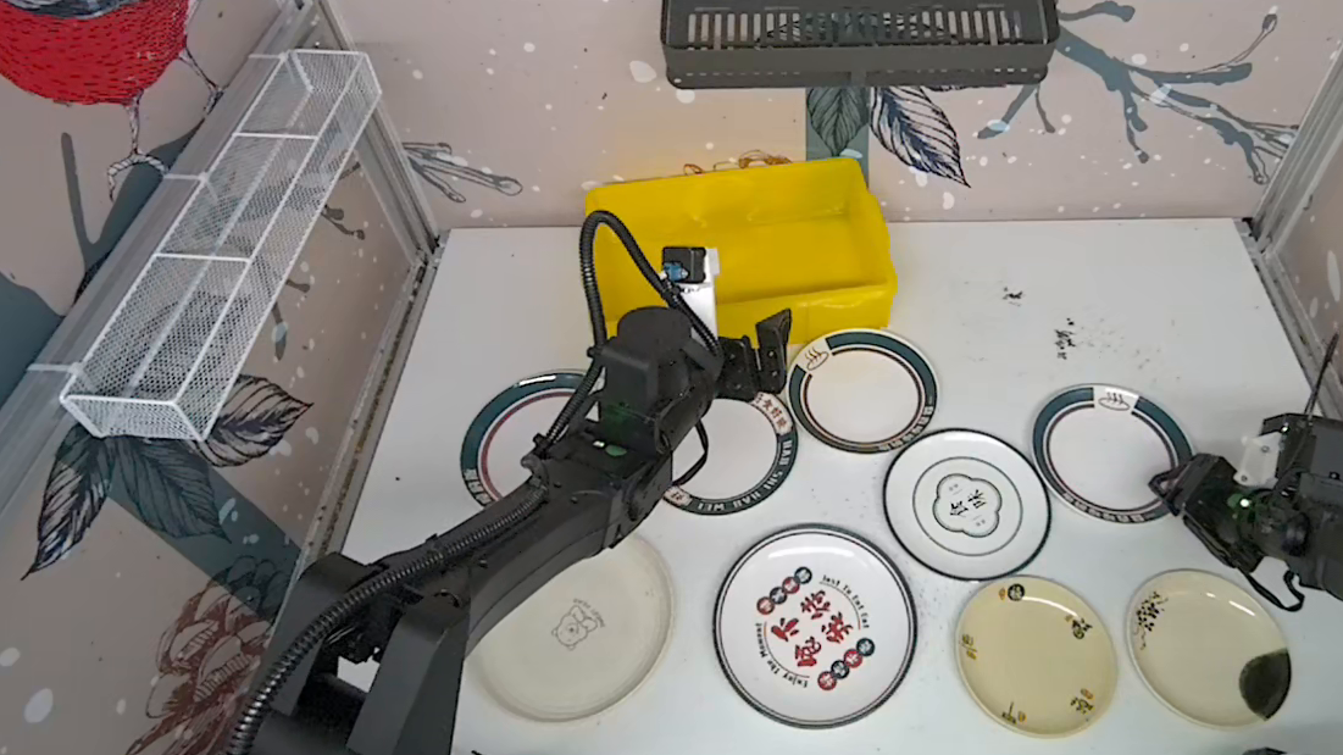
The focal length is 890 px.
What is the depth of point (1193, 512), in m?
0.83
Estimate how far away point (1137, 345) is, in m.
1.12
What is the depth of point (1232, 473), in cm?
84.4
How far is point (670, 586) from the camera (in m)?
0.89
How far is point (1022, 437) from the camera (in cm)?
102.5
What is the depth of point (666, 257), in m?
0.76
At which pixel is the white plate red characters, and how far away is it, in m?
(815, 626), 0.880 m
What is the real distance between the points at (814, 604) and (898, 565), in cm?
9.7
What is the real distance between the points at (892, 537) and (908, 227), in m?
0.49
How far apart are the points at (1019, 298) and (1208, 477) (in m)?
0.39
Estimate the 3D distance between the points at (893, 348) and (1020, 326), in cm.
17.2
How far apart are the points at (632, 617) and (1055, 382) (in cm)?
56.5
